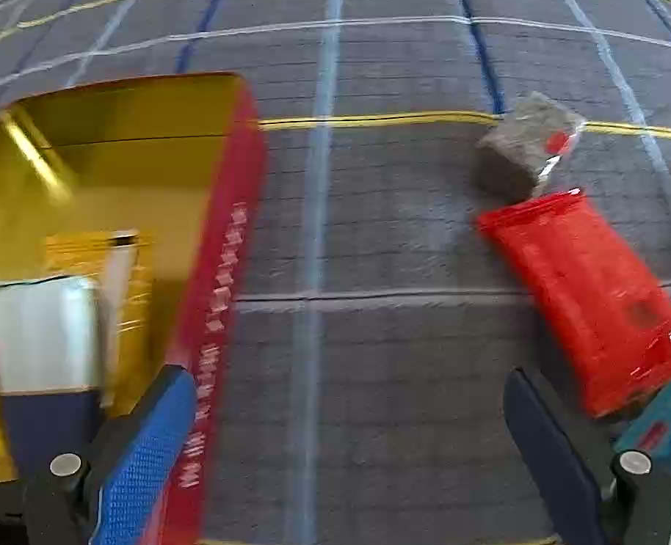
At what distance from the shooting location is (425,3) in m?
0.30

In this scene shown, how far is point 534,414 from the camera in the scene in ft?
0.29

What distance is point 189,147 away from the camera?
0.24 m

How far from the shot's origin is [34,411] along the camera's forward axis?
151 millimetres

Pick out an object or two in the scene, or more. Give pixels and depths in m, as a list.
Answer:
- red toffee tin [211, 338]: 0.168 m
- red packet [594, 301]: 0.158 m

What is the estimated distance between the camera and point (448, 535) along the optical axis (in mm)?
148

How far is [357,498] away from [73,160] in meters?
0.26

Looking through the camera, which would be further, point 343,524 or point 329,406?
point 329,406

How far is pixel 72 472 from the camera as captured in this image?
0.224ft

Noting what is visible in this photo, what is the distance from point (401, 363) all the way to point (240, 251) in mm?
86

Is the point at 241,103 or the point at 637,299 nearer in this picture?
the point at 637,299

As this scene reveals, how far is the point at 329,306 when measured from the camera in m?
0.20

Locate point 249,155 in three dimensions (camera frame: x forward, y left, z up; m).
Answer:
(0.205, 0.041, 0.055)

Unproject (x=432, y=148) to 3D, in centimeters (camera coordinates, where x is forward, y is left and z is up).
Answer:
(23.1, -5.1, 6.6)

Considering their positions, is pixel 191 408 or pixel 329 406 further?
pixel 329 406

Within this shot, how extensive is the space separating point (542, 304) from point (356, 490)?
10.5 centimetres

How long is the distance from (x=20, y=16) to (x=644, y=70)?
0.66 meters

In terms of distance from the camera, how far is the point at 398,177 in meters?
0.22
